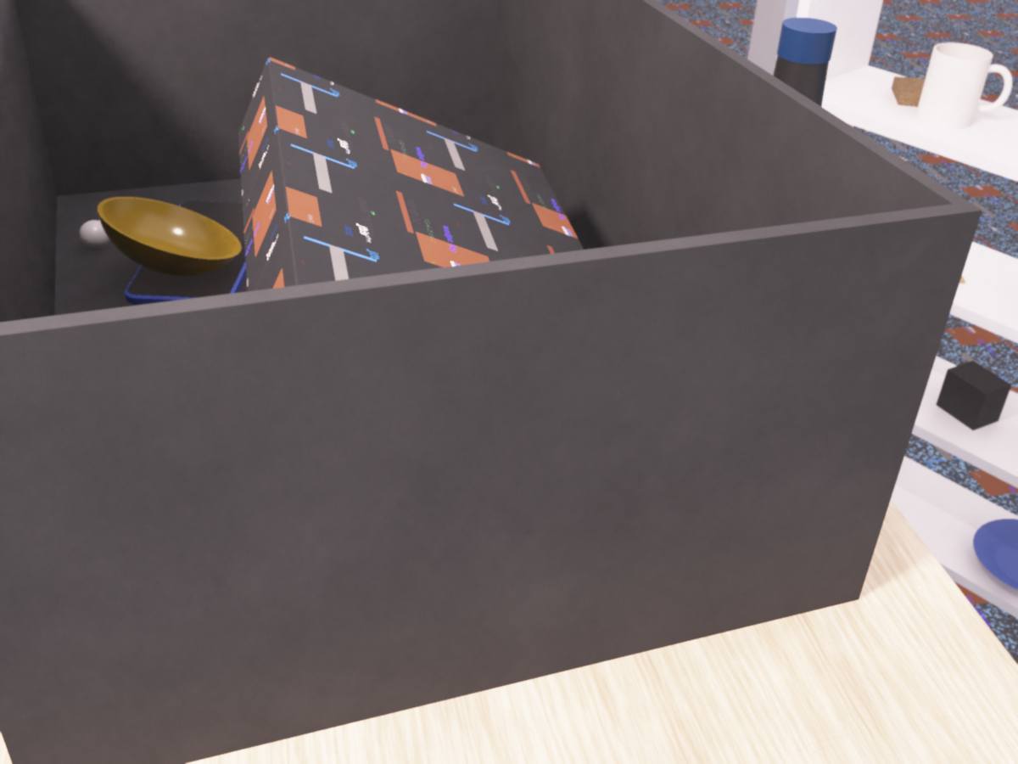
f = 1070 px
Work out how far point 851,620 is from point 106,189. [centimetres] Answer: 69.3 cm.
What depth would a depth sensor at the camera report for the bowl at pixel 167,235? [centimetres] Answer: 80.4 cm.
Depth reading at point 640,543? [centimetres] Answer: 47.3 cm.
How far is it from the bowl at pixel 167,235 over to point 241,244? [centimetres] Answer: 5.4 cm.
